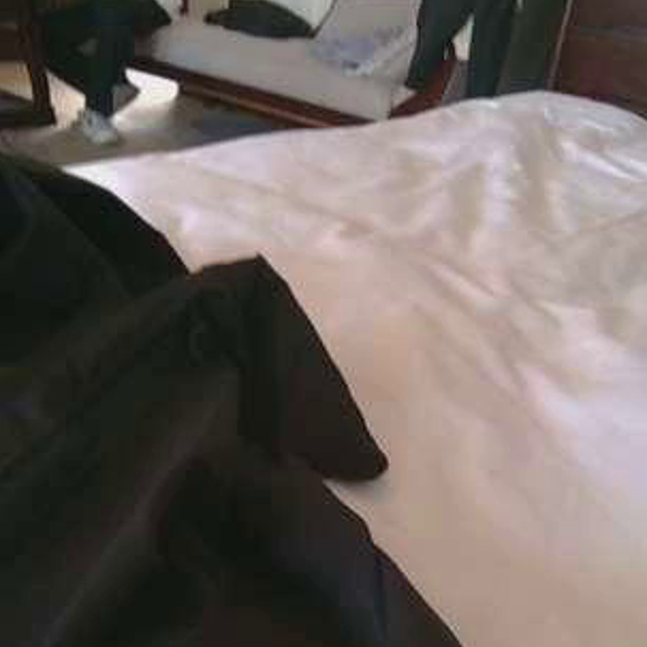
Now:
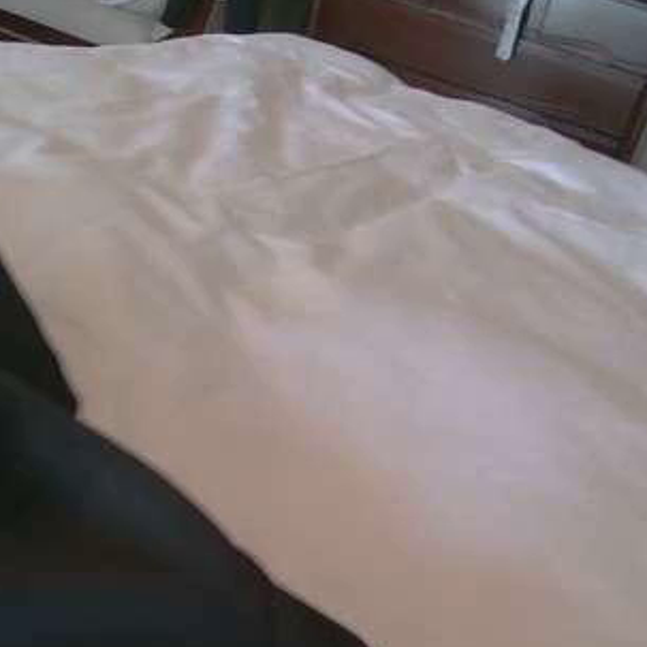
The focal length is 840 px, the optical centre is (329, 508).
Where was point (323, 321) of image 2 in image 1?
[618, 389]
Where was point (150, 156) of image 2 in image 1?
[433, 231]
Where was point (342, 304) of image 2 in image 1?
[635, 371]
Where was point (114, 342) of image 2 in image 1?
[426, 414]
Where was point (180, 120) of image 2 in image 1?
[452, 191]
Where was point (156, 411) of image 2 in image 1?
[471, 480]
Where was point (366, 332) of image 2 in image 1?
out of view
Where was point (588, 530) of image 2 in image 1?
out of view
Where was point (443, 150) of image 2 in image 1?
out of view
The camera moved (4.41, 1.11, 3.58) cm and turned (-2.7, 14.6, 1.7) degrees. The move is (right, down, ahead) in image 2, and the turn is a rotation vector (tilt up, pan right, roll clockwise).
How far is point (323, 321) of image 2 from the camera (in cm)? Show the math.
In image 1: (618, 389)
Lens distortion: small
With the camera's turn undone = (618, 389) rotated by (2.7, -14.6, -1.7) degrees = (391, 350)
Parallax in x = 391 - 323 = 68 px
Pixels from centre = 391 - 329 = 62 px
Depth = (focal length * move right - pixels from centre * move ahead) / parallax = (840 * 4.41 - 62 * 3.58) / 68 = (3704.4 - 221.96) / 68 = 3482.44 / 68 = 51.2 cm
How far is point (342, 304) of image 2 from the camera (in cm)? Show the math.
In image 1: (635, 371)
Lens distortion: small
With the camera's turn undone = (635, 371) rotated by (2.7, -14.6, -1.7) degrees = (406, 333)
Parallax in x = 406 - 342 = 64 px
Pixels from centre = 406 - 329 = 77 px
Depth = (focal length * move right - pixels from centre * move ahead) / parallax = (840 * 4.41 - 77 * 3.58) / 64 = (3704.4 - 275.66) / 64 = 3428.74 / 64 = 53.6 cm
